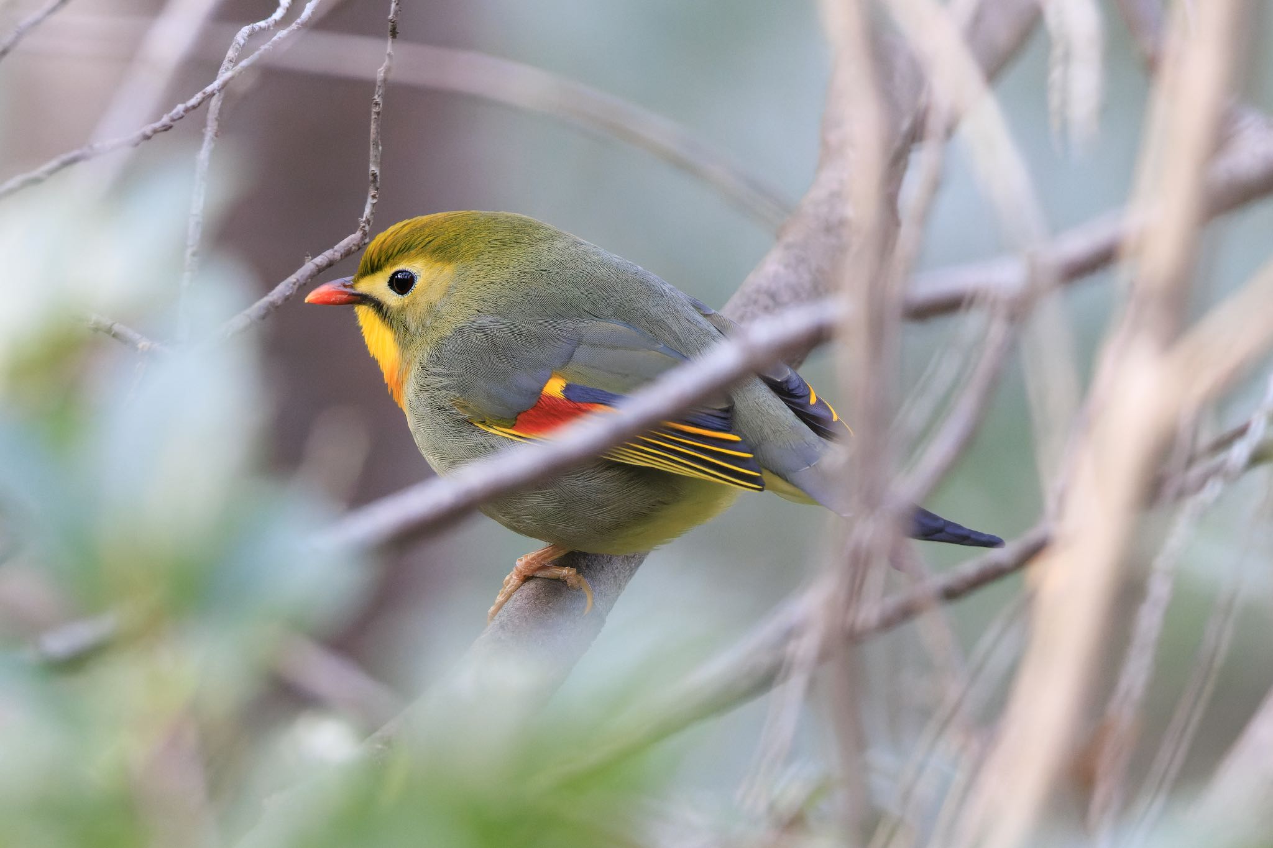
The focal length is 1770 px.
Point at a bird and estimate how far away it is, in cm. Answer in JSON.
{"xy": [570, 359], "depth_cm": 32.9}
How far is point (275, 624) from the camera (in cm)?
17.6
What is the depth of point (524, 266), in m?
0.344
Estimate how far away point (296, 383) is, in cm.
44.2
